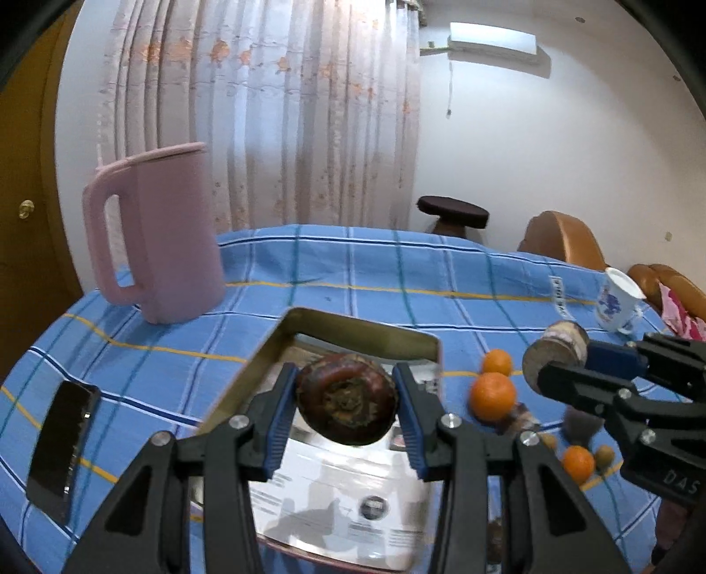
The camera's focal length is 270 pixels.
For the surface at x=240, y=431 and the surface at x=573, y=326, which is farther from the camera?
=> surface at x=573, y=326
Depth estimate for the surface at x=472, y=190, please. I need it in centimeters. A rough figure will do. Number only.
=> 215
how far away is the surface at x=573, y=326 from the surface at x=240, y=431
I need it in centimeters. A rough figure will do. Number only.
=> 16
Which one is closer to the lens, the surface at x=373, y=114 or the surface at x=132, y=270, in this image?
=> surface at x=132, y=270
